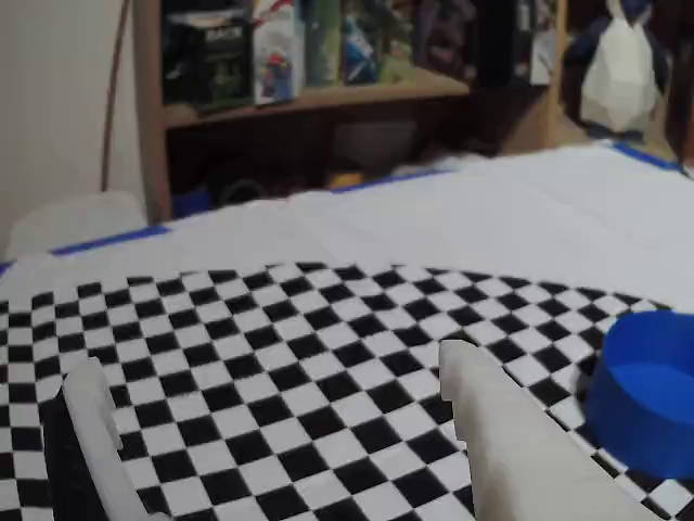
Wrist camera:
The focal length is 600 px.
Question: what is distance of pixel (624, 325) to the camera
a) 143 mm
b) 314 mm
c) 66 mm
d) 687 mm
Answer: b)

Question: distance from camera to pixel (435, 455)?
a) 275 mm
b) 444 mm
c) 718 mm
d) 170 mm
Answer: a)

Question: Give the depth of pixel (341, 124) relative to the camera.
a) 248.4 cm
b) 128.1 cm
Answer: b)

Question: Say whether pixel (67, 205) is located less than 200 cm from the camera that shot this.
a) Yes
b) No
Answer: a)

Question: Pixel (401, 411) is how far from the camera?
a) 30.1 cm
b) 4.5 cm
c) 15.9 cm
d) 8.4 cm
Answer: a)

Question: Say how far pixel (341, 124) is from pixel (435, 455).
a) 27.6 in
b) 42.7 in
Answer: b)

